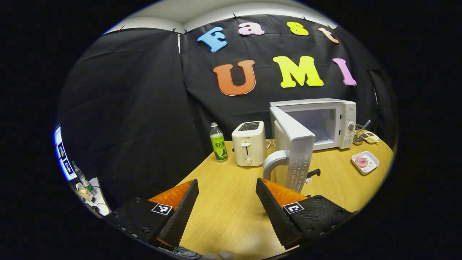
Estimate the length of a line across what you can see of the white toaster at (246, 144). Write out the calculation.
Physical size ≈ 12.2 cm
Endpoints: (233, 146), (265, 142)
Apparent size = sqrt((265 - 233)^2 + (146 - 142)^2) = 32 px
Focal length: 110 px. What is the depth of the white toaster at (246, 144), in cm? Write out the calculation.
Distance = focal length * physical size / apparent size = 110 * 12.2 / 32 = 41.9 cm
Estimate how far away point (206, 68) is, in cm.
73.1
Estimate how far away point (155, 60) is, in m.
0.545
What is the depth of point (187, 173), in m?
0.797
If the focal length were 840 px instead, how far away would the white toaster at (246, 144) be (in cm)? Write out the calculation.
Distance = focal length * physical size / apparent size = 840 * 12.2 / 32 = 320.2 cm
